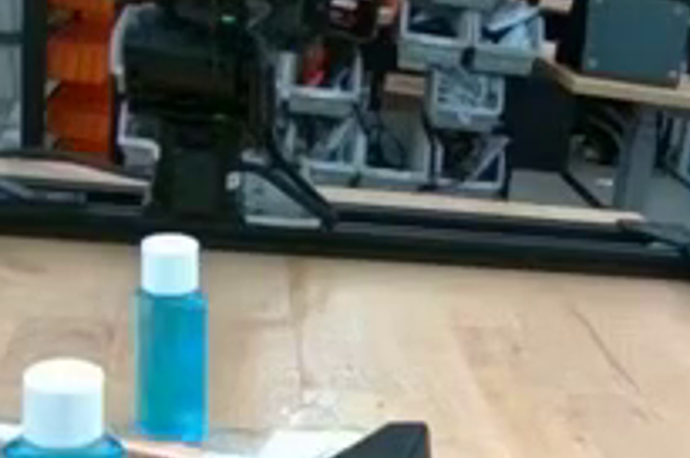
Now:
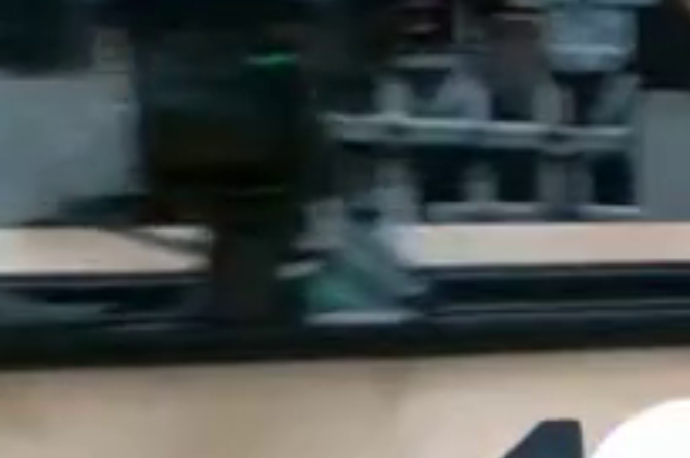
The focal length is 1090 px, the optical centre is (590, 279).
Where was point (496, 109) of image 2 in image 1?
[375, 157]
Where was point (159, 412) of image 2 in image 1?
[126, 267]
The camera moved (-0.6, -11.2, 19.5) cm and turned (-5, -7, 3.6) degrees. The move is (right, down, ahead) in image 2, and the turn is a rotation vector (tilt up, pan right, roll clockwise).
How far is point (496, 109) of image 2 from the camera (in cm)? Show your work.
In image 1: (375, 157)
Lens distortion: small
With the camera's turn undone = (375, 157) rotated by (5, 7, -3.6) degrees = (499, 72)
Shift in y = 72 - 109 = -37 px
Pixels from centre = 72 - 279 = -207 px
Depth = (focal length · move down - pixels from centre · move ahead) / shift = (1090 · (-11.2) - (-207) · 19.5) / (-37) = (-12208 - (-4036.5)) / (-37) = -8171.5 / (-37) = 220.9 cm
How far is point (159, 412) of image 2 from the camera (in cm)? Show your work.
In image 1: (126, 267)
Lens distortion: small
With the camera's turn undone = (126, 267) rotated by (5, 7, -3.6) degrees = (272, 198)
Shift in y = 198 - 412 = -214 px
Pixels from centre = 198 - 279 = -81 px
Depth = (focal length · move down - pixels from centre · move ahead) / shift = (1090 · (-11.2) - (-81) · 19.5) / (-214) = (-12208 - (-1579.5)) / (-214) = -10628.5 / (-214) = 49.7 cm
